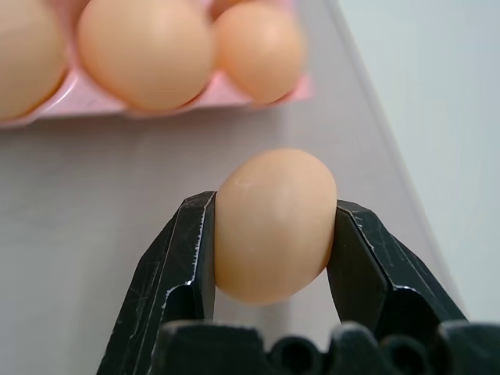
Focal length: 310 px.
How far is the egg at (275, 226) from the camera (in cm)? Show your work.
Actual size ≈ 3.1 cm
Opposite edges: (216, 224), (333, 228)
Apparent size = √((333 - 216)² + (228 - 224)²) = 117 px
Depth = focal length × actual size / apparent size = 310 × 3.1 / 117 = 8.2 cm
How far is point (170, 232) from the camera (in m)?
0.073
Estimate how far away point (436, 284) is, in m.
0.062
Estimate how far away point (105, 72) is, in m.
0.093
